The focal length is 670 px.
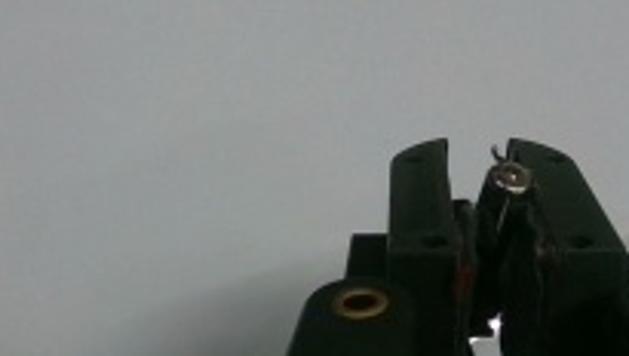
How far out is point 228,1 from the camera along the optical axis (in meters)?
0.221

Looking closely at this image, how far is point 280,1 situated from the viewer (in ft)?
0.736

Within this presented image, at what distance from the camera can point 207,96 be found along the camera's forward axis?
0.189 m

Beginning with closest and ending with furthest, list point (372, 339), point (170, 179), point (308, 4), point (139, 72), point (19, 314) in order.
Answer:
point (372, 339), point (19, 314), point (170, 179), point (139, 72), point (308, 4)

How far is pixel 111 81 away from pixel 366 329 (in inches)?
5.65

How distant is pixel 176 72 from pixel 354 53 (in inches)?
2.12

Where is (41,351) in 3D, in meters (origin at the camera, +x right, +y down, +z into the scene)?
(-0.051, 0.033, 0.135)

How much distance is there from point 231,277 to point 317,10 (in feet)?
0.356

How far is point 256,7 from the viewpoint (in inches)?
8.70

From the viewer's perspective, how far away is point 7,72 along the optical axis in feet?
0.616

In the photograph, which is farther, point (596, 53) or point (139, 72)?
point (596, 53)

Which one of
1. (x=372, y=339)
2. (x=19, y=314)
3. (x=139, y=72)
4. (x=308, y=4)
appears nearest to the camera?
(x=372, y=339)

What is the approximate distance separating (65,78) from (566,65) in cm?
15.4

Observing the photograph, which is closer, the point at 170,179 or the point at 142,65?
the point at 170,179

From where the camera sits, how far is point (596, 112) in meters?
0.203

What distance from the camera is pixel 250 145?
0.178 meters

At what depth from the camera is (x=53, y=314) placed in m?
0.141

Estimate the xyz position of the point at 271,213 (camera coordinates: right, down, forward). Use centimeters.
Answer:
(-1.0, 0.8, 16.3)

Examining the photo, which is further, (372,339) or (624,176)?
(624,176)

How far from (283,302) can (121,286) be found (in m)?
0.034

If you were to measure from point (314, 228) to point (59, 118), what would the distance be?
0.234ft

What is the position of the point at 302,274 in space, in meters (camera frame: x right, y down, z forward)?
(-0.002, 0.022, 0.151)

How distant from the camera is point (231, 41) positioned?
20.7cm
